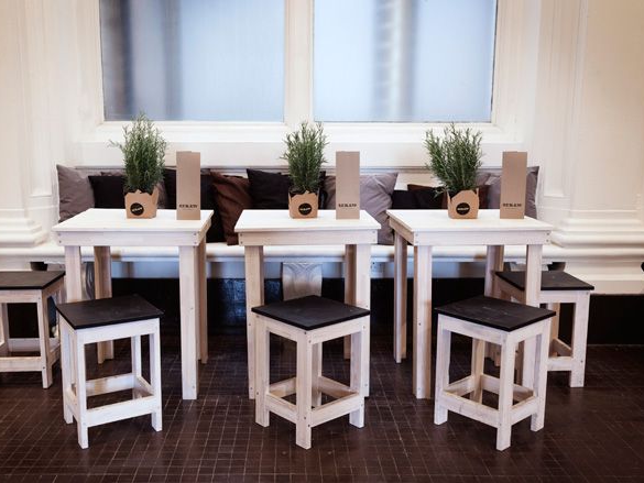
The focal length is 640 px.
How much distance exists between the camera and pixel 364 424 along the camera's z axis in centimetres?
278

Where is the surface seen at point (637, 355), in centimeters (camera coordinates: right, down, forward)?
(179, 65, 368)

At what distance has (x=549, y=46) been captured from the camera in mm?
4127

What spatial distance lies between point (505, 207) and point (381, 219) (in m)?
1.03

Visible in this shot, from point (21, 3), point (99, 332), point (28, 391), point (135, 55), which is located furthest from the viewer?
point (135, 55)

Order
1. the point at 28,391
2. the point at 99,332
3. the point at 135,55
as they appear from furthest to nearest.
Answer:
the point at 135,55 > the point at 28,391 > the point at 99,332

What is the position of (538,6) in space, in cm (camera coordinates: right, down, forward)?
(142, -154, 422)

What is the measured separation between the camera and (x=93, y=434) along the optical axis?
2663 millimetres

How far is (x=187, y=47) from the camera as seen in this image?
4.49m

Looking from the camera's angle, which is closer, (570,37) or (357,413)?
(357,413)

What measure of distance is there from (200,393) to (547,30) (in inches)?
122

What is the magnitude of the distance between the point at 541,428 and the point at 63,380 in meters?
2.08

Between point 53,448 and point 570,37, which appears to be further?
point 570,37

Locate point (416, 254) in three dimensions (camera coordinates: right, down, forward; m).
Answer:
(0.45, 0.06, 3.03)

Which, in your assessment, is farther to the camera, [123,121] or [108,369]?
[123,121]

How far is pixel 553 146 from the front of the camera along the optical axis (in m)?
4.12

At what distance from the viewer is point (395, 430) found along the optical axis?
8.97ft

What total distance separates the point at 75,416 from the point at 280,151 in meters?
2.32

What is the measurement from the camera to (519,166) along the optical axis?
3.17 meters

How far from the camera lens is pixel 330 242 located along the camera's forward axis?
9.68 ft

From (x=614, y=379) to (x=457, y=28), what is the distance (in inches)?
103

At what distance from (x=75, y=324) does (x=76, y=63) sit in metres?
2.48

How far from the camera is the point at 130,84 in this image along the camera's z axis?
451 centimetres
